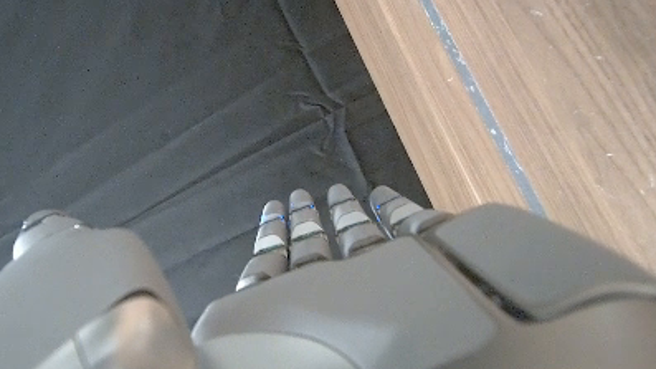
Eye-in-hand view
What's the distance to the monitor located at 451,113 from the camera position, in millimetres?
Not in frame.
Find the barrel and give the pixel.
Not visible.
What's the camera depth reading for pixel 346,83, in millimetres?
608mm.
